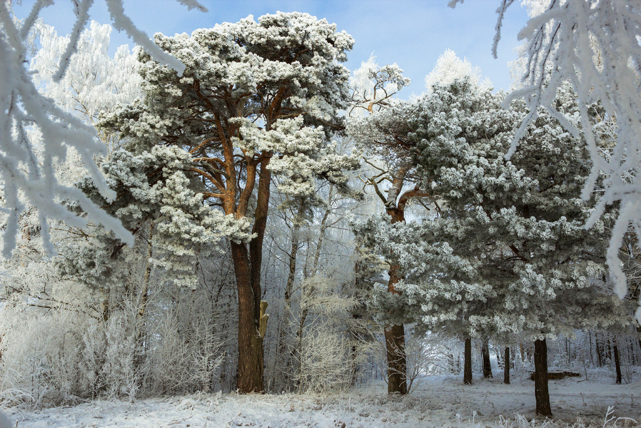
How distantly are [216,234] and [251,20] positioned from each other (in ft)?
15.3

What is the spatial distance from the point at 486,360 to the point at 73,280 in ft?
51.2

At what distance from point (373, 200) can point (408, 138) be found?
301 inches

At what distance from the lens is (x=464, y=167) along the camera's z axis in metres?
5.85

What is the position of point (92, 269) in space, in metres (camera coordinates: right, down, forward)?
(-4.21, 1.02, 7.17)

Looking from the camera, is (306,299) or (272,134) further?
(306,299)

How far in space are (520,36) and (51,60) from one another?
473 inches

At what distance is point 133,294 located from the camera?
9.70 meters

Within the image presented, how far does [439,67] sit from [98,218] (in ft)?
47.7

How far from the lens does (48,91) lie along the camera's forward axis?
9.33 meters

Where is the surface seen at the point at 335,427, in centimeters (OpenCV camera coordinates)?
(21, 299, 547)

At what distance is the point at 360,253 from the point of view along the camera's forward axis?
1263cm

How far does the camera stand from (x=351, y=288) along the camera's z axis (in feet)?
40.6

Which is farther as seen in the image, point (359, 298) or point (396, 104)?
point (359, 298)

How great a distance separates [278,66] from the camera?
25.7 ft

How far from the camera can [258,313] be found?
9.04 m

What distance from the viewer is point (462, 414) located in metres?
6.57

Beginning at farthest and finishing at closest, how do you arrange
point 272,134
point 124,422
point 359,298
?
point 359,298, point 272,134, point 124,422

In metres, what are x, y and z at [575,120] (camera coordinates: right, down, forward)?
(3.33, -1.22, 5.09)

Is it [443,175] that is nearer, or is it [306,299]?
[443,175]

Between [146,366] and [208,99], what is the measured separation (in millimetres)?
5670

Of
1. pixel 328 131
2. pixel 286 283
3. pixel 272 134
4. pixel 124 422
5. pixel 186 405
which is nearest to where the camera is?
pixel 124 422

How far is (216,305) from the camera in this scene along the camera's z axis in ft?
42.5
